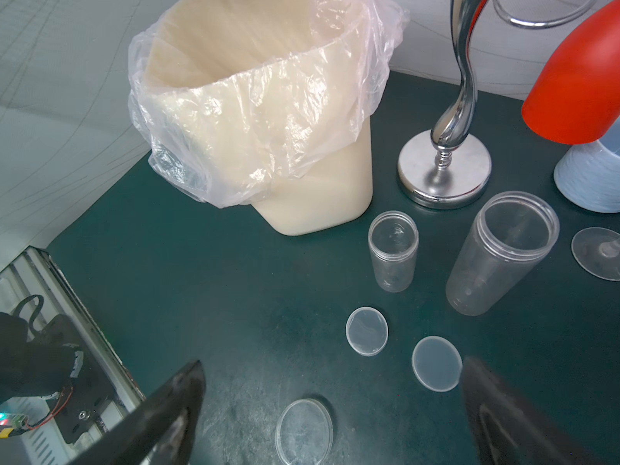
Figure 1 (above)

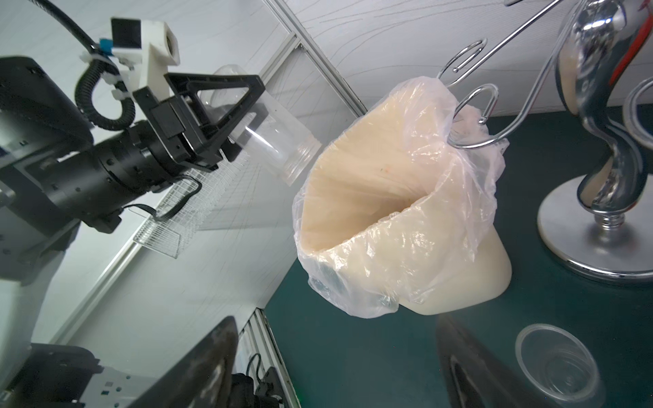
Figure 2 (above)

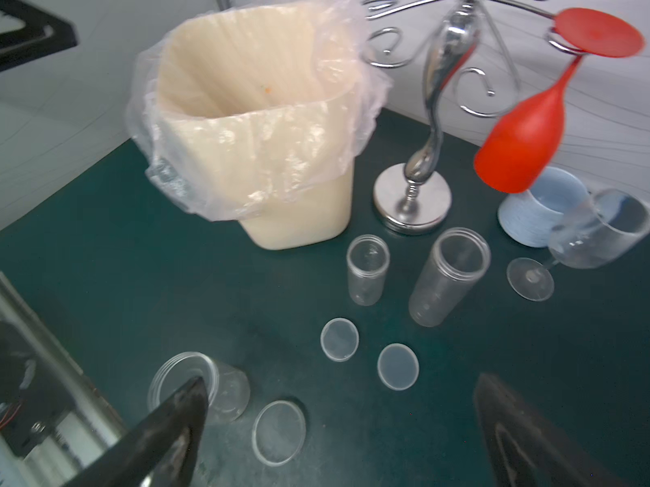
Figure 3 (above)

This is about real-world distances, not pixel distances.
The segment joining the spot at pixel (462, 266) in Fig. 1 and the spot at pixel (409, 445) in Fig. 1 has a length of 19.2 centimetres.
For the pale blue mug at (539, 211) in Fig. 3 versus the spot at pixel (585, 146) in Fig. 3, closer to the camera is the pale blue mug at (539, 211) in Fig. 3.
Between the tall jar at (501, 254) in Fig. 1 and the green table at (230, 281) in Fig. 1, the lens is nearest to the tall jar.
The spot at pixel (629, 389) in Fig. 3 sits 35.2 centimetres from the camera.
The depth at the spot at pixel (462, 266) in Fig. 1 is 26.8 centimetres.
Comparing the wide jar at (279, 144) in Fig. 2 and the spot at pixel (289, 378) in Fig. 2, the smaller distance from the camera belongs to the wide jar at (279, 144) in Fig. 2.
